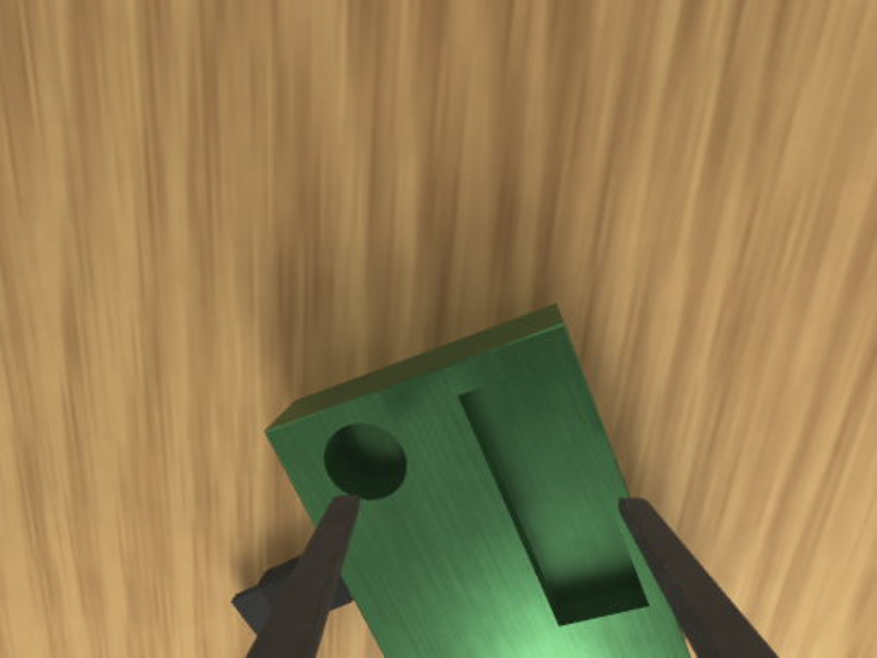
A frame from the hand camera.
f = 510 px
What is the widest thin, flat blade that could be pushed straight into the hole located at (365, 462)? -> 0.028m
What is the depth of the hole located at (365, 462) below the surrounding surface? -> 0.015m
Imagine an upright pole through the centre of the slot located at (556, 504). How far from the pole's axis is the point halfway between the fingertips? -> 0.027m
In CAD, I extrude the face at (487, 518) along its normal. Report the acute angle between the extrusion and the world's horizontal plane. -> 90°
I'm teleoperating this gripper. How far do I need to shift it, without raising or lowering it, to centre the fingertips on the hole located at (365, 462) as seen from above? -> 0.041m
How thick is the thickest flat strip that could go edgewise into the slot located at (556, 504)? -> 0.031m
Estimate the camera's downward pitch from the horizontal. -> 73°
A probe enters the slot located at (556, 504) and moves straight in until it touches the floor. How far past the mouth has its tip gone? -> 0.009m
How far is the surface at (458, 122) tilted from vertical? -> 90°
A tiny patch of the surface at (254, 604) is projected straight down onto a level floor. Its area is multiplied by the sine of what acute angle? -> 88°
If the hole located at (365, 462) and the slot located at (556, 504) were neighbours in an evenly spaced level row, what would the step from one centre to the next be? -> 0.063m
